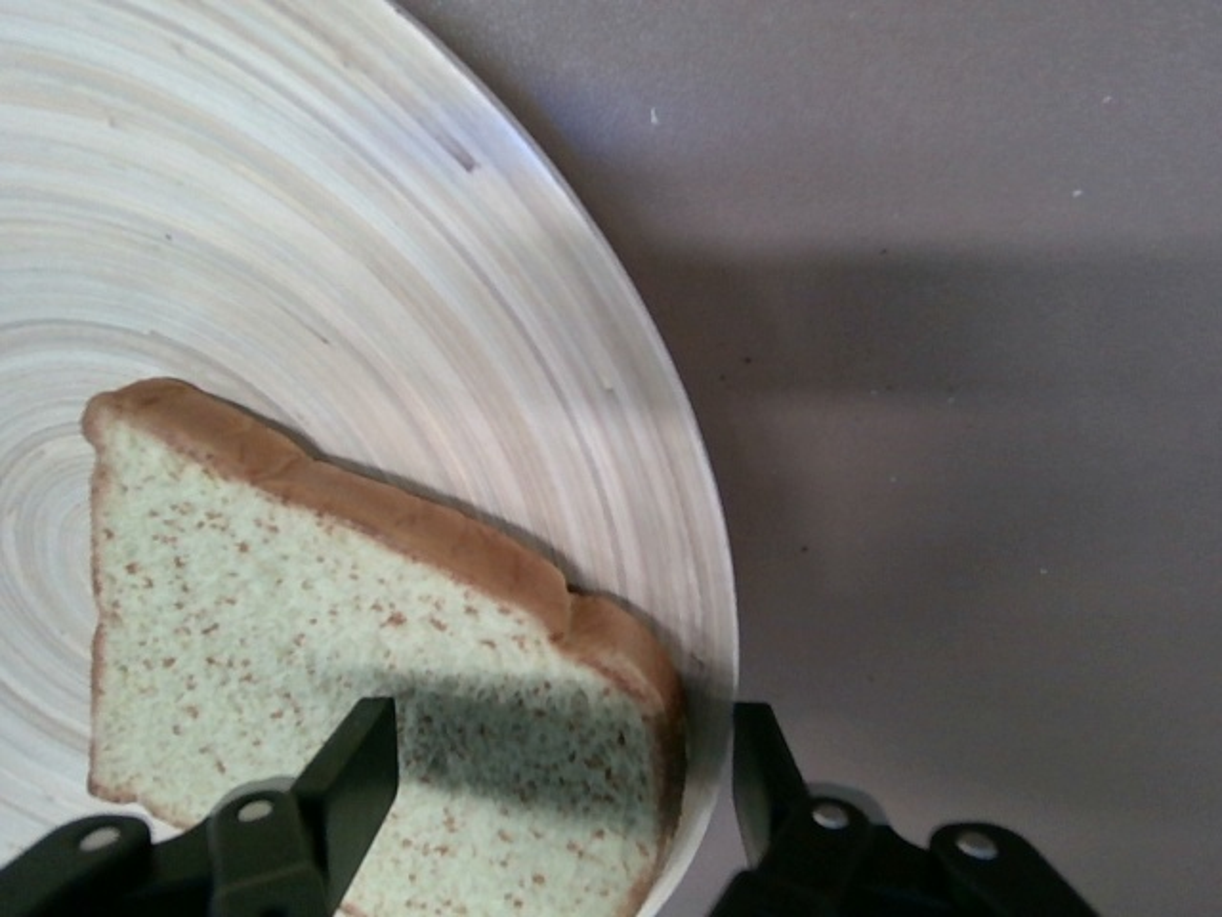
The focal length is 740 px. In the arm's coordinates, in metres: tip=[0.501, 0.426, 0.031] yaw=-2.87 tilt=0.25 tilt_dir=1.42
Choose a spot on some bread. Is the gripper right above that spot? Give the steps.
Bread: pixel (277, 587)
Going straight down, the gripper lands at: (567, 730)
Offset right in the image ≈ -0.061 m
Offset up in the image ≈ 0.034 m
Image right, in the arm's axes = (cos(yaw), sin(yaw)) = (cos(-2.87), sin(-2.87)) = (-0.963, -0.268)
Image up, in the arm's axes = (-sin(yaw), cos(yaw)) = (0.268, -0.963)
Move = offset right × image right + offset up × image up = -0.061 × (-0.963, -0.268) + 0.034 × (0.268, -0.963) = (0.068, -0.016) m
New position = tip + move = (0.501, 0.426) + (0.068, -0.016) = (0.569, 0.410) m
Length of the move = √(0.068² + (-0.016)²) = 0.070 m
Lined up (within 0.02 m)? 0.070 ≥ 0.02, so no
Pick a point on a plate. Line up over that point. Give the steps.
Plate: pixel (273, 205)
Going straight down, the gripper lands at: (567, 730)
Offset right in the image ≈ -0.053 m
Offset up in the image ≈ 0.111 m
Image right, in the arm's axes = (cos(yaw), sin(yaw)) = (cos(-2.87), sin(-2.87)) = (-0.963, -0.268)
Image up, in the arm's axes = (-sin(yaw), cos(yaw)) = (0.268, -0.963)
Move = offset right × image right + offset up × image up = -0.053 × (-0.963, -0.268) + 0.111 × (0.268, -0.963) = (0.081, -0.093) m
New position = tip + move = (0.501, 0.426) + (0.081, -0.093) = (0.582, 0.333) m
Length of the move = √(0.081² + (-0.093)²) = 0.123 m
Lined up before the move (within 0.02 m)? 0.123 ≥ 0.02, so no
